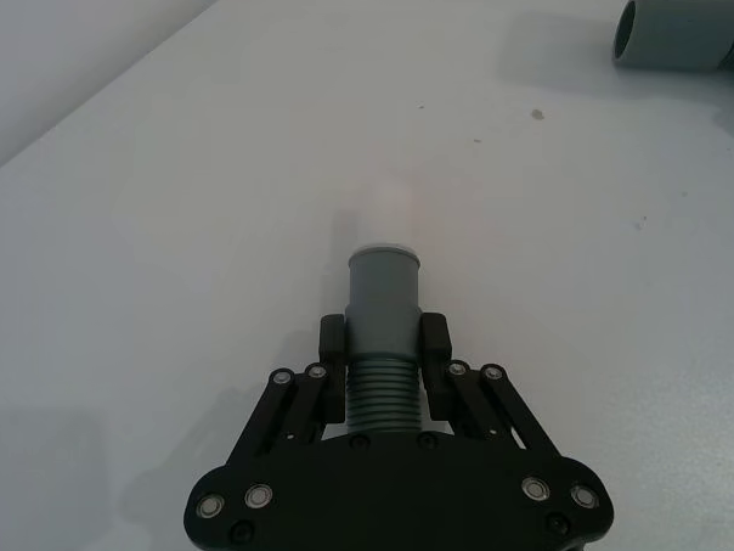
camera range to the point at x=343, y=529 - 8.2 cm.
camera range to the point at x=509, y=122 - 19.8 cm.
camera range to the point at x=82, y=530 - 13.6 cm.
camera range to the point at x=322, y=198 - 18.4 cm.
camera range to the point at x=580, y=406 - 14.9 cm.
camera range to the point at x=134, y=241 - 17.6 cm.
